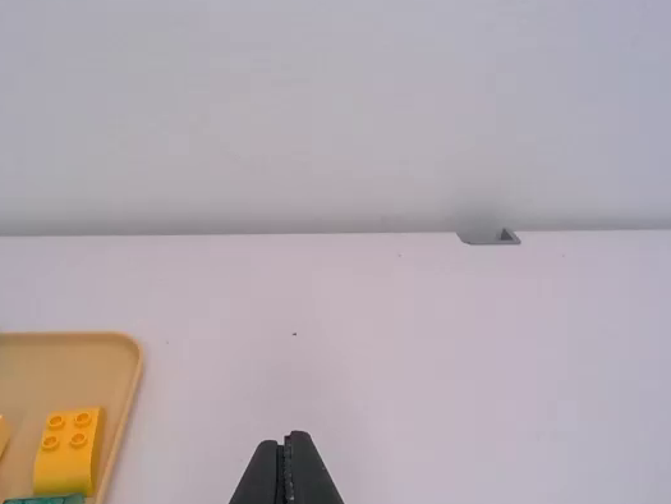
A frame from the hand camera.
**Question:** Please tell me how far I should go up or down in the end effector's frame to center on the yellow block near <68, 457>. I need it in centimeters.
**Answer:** The up/down offset of the yellow block near <68, 457> from the tool axis, in the gripper's frame, is 14.5 centimeters down.

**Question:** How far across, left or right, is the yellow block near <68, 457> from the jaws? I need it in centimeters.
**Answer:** Roughly 12.4 centimeters left for the yellow block near <68, 457>.

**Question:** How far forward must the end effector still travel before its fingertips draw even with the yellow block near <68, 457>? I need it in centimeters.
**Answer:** 14.3 centimeters or so.

